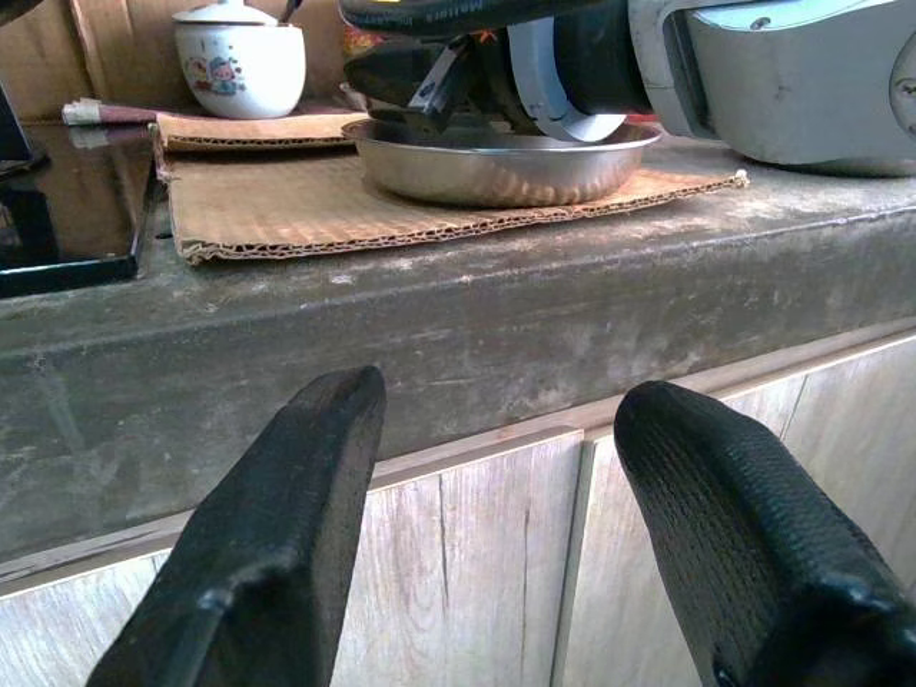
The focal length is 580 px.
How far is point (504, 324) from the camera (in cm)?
24.0
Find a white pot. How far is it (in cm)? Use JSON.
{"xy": [244, 70], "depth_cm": 55.2}
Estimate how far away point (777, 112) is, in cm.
14.5
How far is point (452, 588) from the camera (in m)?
0.308
